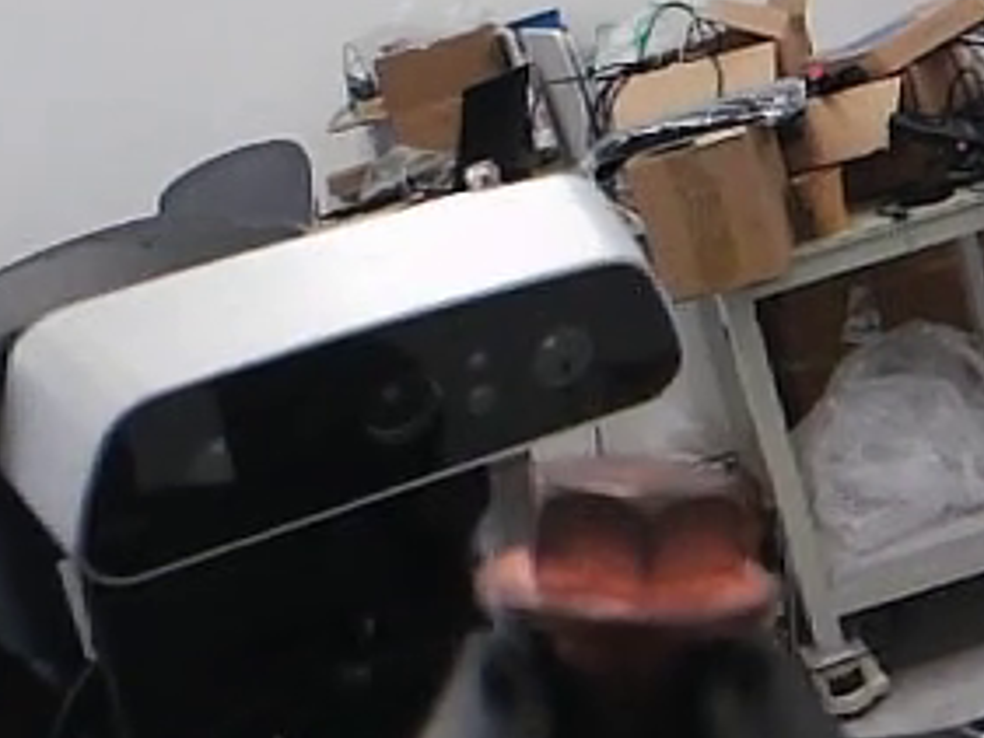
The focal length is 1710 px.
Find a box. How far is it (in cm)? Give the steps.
Position in the image: (712, 194)
Edge pixels: (694, 143), (742, 285)
Size in the image = √((742 - 694)² + (285 - 143)²) = 150 px
Physical size ≈ 20.3 cm
Distance from the camera = focal length × physical size / size in the image = 1710 × 20.3 / 150 = 231.4 cm
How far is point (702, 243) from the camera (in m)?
2.301
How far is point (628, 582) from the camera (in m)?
0.103
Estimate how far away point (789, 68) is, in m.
2.828
